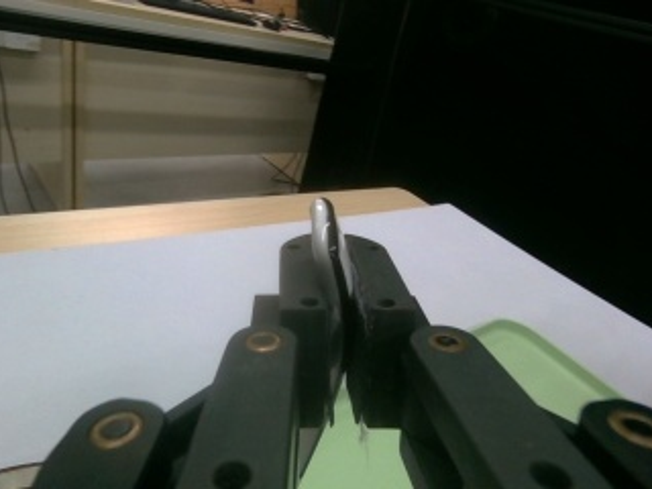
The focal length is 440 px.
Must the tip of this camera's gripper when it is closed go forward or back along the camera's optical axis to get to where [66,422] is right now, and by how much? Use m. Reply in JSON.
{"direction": "forward", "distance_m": 0.132}

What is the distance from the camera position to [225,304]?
1.225 feet

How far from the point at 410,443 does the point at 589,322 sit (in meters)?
0.554

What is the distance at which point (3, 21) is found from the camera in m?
0.806

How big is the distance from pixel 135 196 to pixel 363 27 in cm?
95.5

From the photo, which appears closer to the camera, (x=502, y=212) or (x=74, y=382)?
(x=74, y=382)

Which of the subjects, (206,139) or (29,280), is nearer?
(29,280)

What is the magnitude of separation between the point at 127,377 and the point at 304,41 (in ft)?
4.039

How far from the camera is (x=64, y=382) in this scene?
0.869 feet

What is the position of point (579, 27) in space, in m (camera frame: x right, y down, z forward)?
(0.576, -0.496, 1.056)

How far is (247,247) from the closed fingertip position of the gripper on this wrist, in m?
0.355

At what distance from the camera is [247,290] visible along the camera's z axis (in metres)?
0.400

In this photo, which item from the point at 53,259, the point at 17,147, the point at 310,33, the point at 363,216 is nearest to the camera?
the point at 53,259

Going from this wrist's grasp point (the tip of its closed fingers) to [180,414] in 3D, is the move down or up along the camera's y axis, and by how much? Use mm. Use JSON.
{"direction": "down", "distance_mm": 19}

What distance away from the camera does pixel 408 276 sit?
0.511m

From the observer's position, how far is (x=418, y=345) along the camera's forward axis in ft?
0.238

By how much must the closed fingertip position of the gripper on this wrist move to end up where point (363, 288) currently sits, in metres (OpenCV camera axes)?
(0.007, 0.002, -0.028)

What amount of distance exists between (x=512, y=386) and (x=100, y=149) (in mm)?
1550

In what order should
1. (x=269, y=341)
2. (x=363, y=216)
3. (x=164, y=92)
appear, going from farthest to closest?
(x=164, y=92)
(x=363, y=216)
(x=269, y=341)

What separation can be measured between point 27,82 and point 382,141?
3.651ft

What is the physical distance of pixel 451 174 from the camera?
1357 mm

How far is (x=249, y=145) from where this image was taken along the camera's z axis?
1.756 meters

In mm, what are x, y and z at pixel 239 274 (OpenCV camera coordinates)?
(-83, 28, 416)

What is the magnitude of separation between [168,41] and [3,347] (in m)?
0.940

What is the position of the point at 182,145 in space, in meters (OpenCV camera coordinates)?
(-0.523, -0.359, 1.559)

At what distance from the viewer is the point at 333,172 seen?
5.231 ft

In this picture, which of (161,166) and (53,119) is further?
(161,166)
